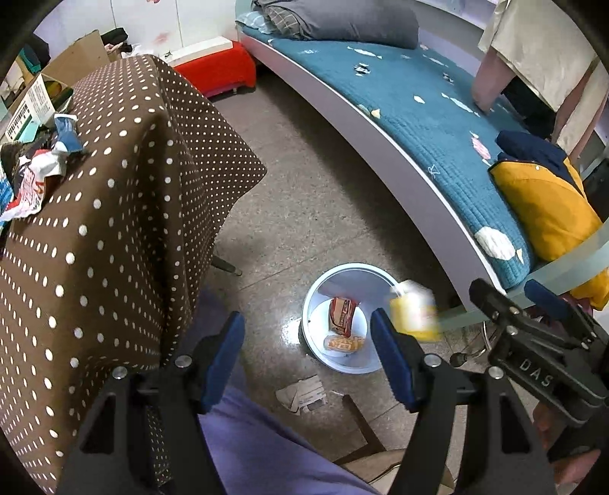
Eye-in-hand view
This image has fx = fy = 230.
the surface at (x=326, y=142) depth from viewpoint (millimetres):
1041
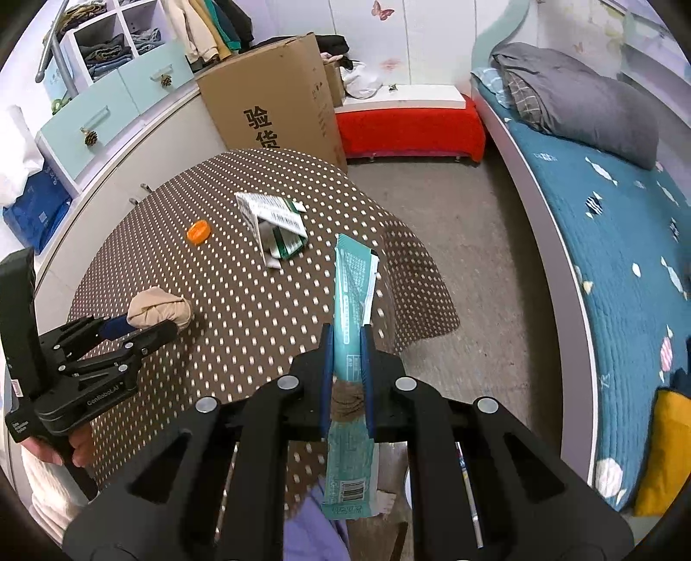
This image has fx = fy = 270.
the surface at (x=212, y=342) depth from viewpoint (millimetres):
208
